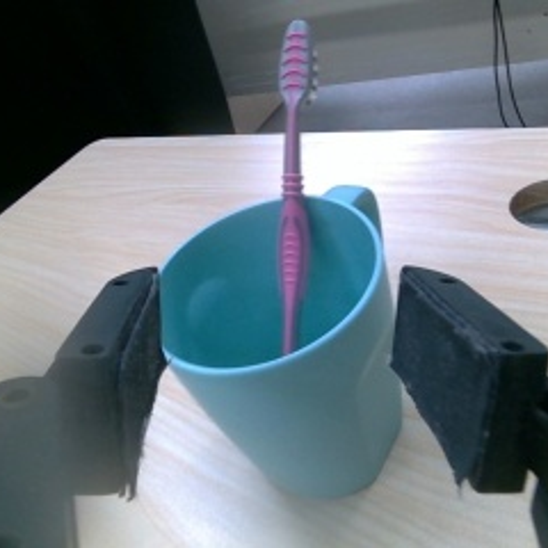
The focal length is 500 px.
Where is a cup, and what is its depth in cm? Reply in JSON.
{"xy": [304, 405], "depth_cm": 15.4}
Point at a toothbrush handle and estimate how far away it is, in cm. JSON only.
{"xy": [293, 227], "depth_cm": 19.4}
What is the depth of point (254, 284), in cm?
22.4
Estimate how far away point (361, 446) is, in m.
0.183
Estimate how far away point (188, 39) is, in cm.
133.3
